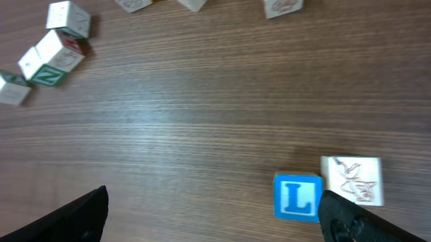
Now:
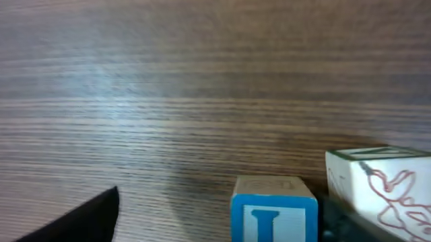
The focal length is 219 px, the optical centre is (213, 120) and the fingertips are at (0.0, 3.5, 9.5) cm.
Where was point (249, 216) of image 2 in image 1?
[283, 187]
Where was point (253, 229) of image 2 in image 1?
[286, 194]
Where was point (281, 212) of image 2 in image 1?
[301, 185]
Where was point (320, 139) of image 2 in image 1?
[321, 150]
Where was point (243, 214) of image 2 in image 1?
[280, 186]
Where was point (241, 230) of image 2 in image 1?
[280, 194]
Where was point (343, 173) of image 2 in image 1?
[326, 164]
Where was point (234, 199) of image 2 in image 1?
[275, 178]
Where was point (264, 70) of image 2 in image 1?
[287, 109]
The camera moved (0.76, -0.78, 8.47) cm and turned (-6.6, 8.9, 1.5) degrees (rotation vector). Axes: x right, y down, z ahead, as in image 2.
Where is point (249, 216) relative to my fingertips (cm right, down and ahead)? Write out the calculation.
In image 1: (283, 187)
Lens distortion: small
With the camera's turn undone = (283, 187) rotated by (6.6, -8.9, -1.5) degrees = (247, 157)
Disparity in y = 157 - 216 = -59 px
Pixels from centre = 157 - 120 = 37 px
Depth = (focal length * move down - pixels from centre * move ahead) / disparity = (219 * (-0.78) - 37 * 8.47) / (-59) = (-170.82 - 313.39) / (-59) = -484.21 / (-59) = 8.2 cm
Right of the camera = (x - centre x) * depth / focal length = (249 - 213) * 8.2 / 219 = 1.3 cm
Down from the camera = (y - centre y) * depth / focal length = (216 - 120) * 8.2 / 219 = 3.6 cm
From the fingertips = (right, down, depth) - fingertips = (1.3, 3.6, 8.2) - (0.0, 3.5, 9.5) = (1.3, 0.1, -1.3) cm
Would closing now pinch that exact spot? yes
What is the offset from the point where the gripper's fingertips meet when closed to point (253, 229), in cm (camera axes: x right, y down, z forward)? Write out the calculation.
In image 1: (286, 194)
Lens distortion: small
With the camera's turn undone = (286, 194) rotated by (6.6, -8.9, -1.5) degrees = (250, 163)
Disparity in y = 163 - 229 = -66 px
Pixels from centre = 163 - 120 = 43 px
Depth = (focal length * move down - pixels from centre * move ahead) / disparity = (219 * (-0.78) - 43 * 8.47) / (-66) = (-170.82 - 364.21) / (-66) = -535.03 / (-66) = 8.1 cm
Right of the camera = (x - centre x) * depth / focal length = (253 - 213) * 8.1 / 219 = 1.5 cm
Down from the camera = (y - centre y) * depth / focal length = (229 - 120) * 8.1 / 219 = 4.0 cm
From the fingertips = (right, down, depth) - fingertips = (1.5, 4.0, 8.1) - (0.0, 3.5, 9.5) = (1.5, 0.5, -1.4) cm
Would closing now pinch that exact spot? yes
